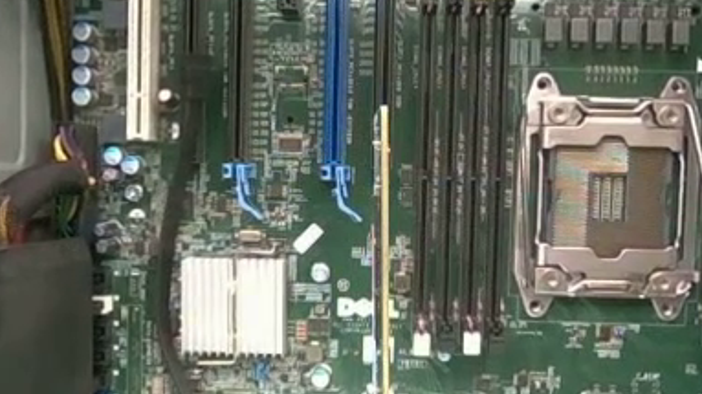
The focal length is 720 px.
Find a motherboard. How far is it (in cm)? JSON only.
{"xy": [580, 32], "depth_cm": 29.8}
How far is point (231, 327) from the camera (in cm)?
30.9
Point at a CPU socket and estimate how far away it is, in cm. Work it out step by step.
Location: (609, 169)
Edges: (605, 298), (610, 98)
Size in pixels = sqrt((610 - 605)^2 + (298 - 98)^2) = 200 px
Physical size ≈ 8.4 cm
Distance from the camera = focal length * physical size / size in pixels = 720 * 8.4 / 200 = 30.2 cm
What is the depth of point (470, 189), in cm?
30.5
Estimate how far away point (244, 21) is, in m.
0.305
